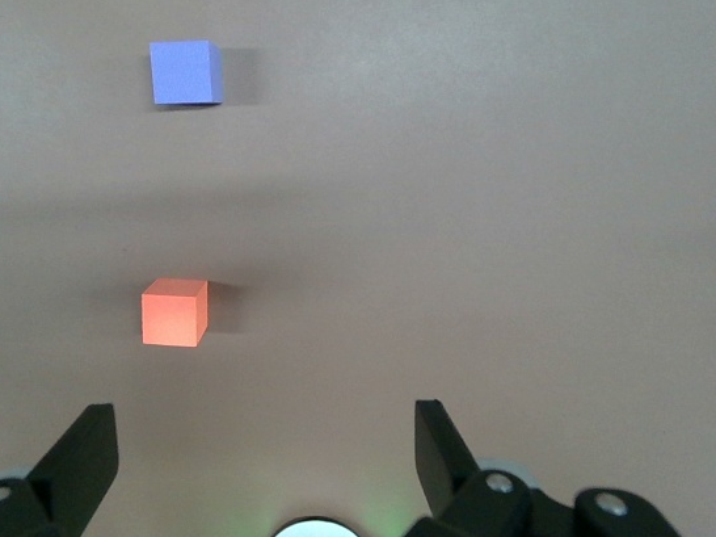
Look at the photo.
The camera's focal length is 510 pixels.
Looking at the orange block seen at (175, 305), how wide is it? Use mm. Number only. 72
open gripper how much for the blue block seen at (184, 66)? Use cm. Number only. 6.9
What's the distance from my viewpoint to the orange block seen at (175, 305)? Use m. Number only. 0.566
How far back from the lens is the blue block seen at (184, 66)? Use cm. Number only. 50.8
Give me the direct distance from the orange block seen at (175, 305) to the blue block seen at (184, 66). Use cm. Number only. 25.6
